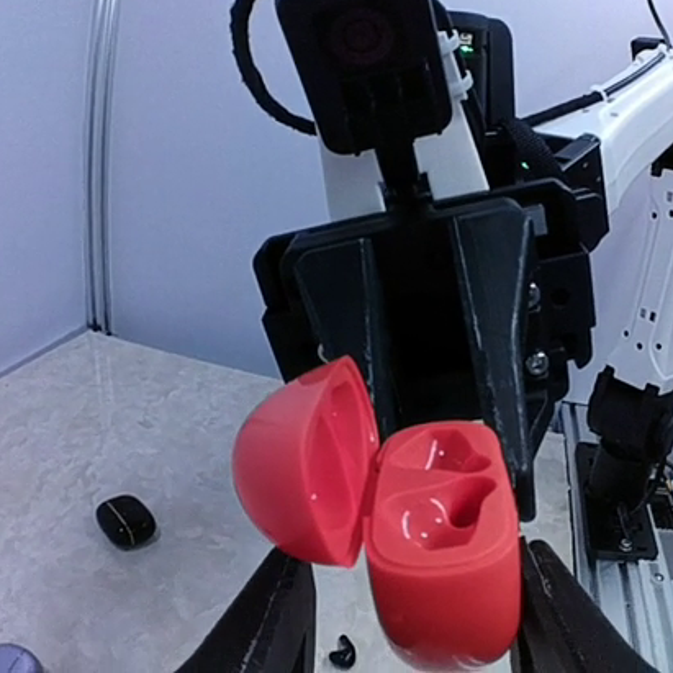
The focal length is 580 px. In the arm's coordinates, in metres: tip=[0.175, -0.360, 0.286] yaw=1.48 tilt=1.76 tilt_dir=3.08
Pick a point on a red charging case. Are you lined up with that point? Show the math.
Red charging case: at (423, 500)
Going straight down, the gripper lands at: (408, 566)
Gap right in the image ~ 0.000 m
Gap up in the image ~ -0.010 m, after correcting for the viewing angle (in raw pixels, the point is above the landing spot)
Image right, in the arm's axes = (cos(yaw), sin(yaw)) = (cos(1.48), sin(1.48)) = (0.091, 0.996)
Image up, in the arm's axes = (-sin(yaw), cos(yaw)) = (-0.996, 0.091)
Move = gap right * image right + gap up * image up = 0.000 * (0.091, 0.996) + (-0.010) * (-0.996, 0.091) = (0.010, -0.001) m
Target = tip + move = (0.175, -0.360) + (0.010, -0.001) = (0.185, -0.361) m
Length of the move = sqrt(0.010**2 + (-0.001)**2) = 0.010 m
Lined up (within 0.02 m)? 0.010 < 0.02, so yes
